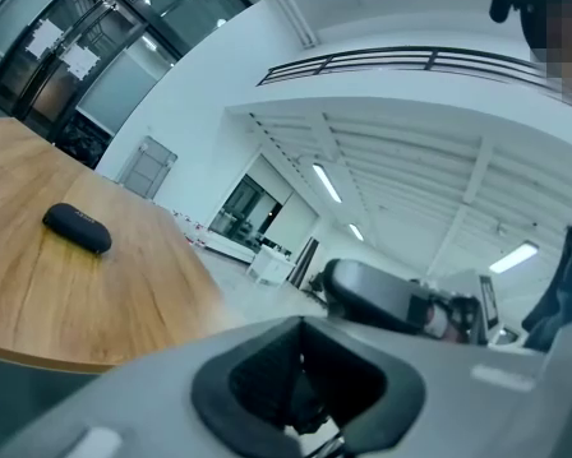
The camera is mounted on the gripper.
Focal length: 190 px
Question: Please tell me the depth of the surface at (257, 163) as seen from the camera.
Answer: 4161 mm

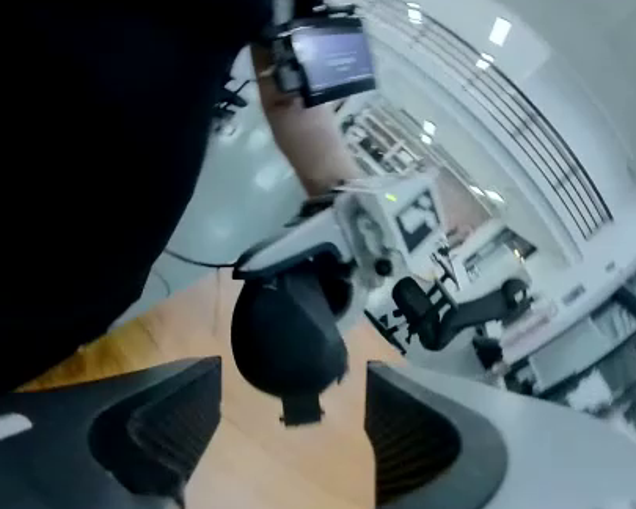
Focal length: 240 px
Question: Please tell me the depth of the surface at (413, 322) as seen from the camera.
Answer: 1609 mm

